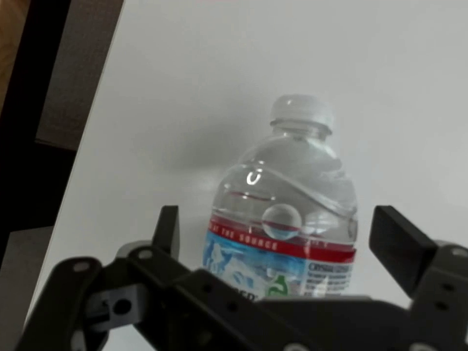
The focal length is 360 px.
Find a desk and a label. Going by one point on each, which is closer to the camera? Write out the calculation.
Desk: pixel (441, 122), depth ≈ 18.2 cm
Label: pixel (256, 261), depth ≈ 13.8 cm
Depths: 13.8 < 18.2
Closer to the camera: label
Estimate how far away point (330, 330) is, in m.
0.085
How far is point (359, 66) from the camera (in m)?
0.190
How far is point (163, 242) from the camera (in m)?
0.126
